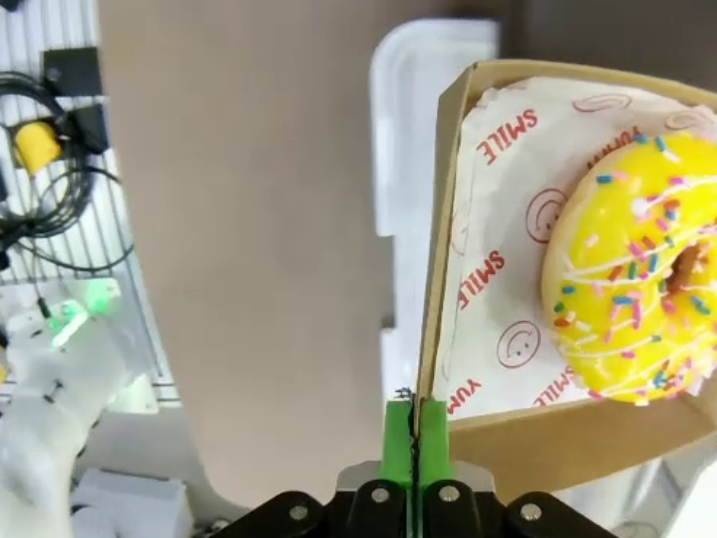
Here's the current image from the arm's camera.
lens-to-point at (216, 70) distance - 41.9 centimeters
far object the point at (295, 133) vs the point at (273, 470) - the point at (273, 470)
the point at (92, 403) camera distance - 62.0 centimeters
closest between the point at (54, 387) and the point at (344, 48) - the point at (344, 48)
